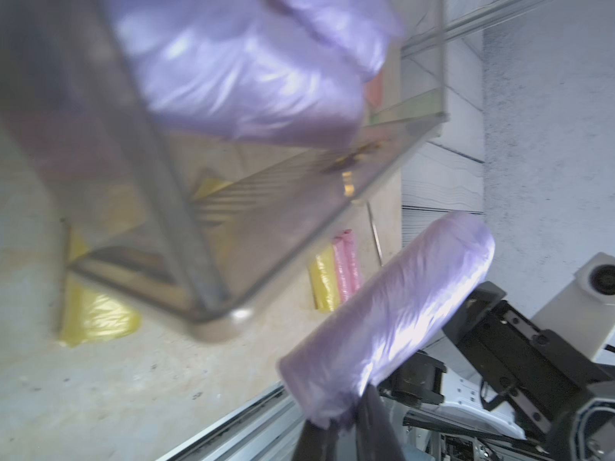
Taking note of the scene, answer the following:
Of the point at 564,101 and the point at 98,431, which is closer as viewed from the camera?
the point at 98,431

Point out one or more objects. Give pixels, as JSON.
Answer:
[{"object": "lilac roll", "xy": [392, 310]}]

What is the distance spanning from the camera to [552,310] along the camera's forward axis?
0.20 m

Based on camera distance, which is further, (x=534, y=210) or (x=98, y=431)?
(x=534, y=210)

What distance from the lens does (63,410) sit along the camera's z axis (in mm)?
186

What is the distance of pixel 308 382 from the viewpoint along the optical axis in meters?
0.07

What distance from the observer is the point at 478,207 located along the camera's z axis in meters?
0.65

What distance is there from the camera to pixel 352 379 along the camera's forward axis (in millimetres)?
74

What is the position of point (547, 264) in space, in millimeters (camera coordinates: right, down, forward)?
(590, 76, 563)

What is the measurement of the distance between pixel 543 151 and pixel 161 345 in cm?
82.0

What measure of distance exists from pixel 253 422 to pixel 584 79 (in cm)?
89.6

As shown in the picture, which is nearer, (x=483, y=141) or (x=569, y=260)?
(x=569, y=260)

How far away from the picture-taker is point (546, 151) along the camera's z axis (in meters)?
0.57

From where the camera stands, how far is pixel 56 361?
18.5cm

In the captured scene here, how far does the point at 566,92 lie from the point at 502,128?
0.14 metres

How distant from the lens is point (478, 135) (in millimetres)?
650

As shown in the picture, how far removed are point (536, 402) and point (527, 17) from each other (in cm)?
81.7

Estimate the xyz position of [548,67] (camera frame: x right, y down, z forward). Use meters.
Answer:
(0.572, -0.364, 0.565)
